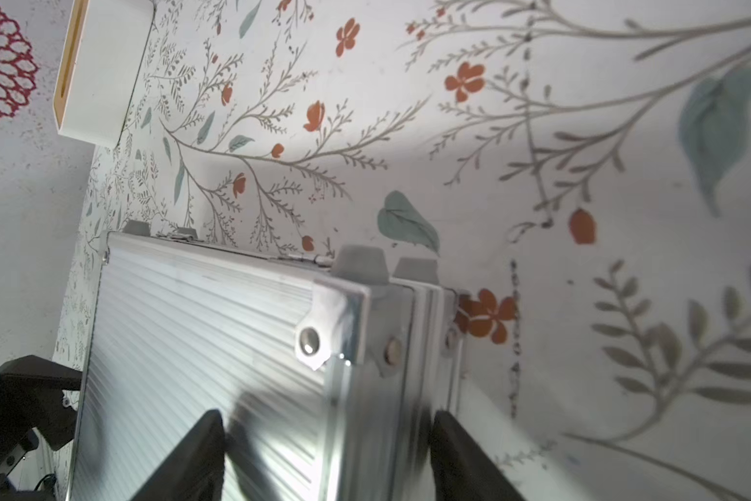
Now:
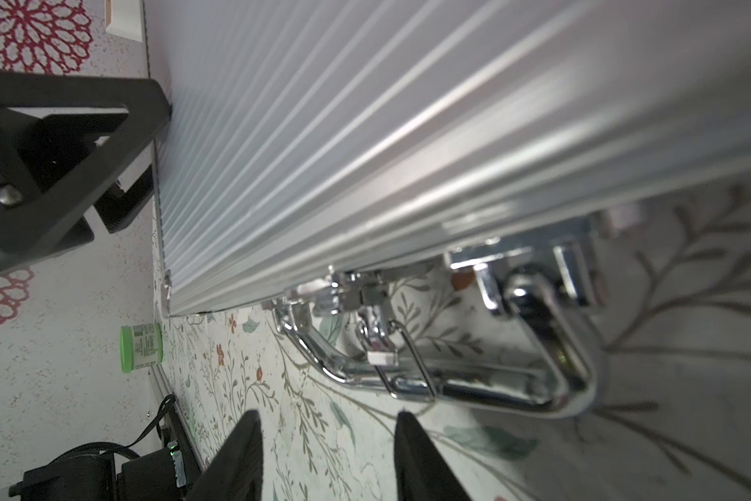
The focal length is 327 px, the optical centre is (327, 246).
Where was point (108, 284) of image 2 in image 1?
[3, 328]
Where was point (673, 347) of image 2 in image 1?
out of view
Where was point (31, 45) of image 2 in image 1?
out of view
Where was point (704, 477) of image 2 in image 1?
out of view
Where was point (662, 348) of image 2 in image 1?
out of view
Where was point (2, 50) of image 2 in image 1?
out of view
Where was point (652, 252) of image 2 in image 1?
out of view
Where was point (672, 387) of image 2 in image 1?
out of view
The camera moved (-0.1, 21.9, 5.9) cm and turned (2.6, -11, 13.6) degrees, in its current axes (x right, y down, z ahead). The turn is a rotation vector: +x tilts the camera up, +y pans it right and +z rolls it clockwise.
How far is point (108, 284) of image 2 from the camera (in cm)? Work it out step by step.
In image 1: (3, 328)
Lens distortion: small
Corrected for the turn = (3, 328) rotated by (-2.6, 11, -13.6) degrees = (129, 389)
Parallax in y = 389 − 284 = 105 px
Pixels from centre = 389 − 246 = 143 px
Depth = (focal length × move down − pixels from centre × move ahead) / parallax = (327 × 21.9 − 143 × 5.9) / 105 = (7161.3 − 843.7) / 105 = 6317.6 / 105 = 60.2 cm
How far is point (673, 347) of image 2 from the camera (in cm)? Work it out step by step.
In image 1: out of view, so can't triangulate
Depth by eye ≈ 6.5 cm
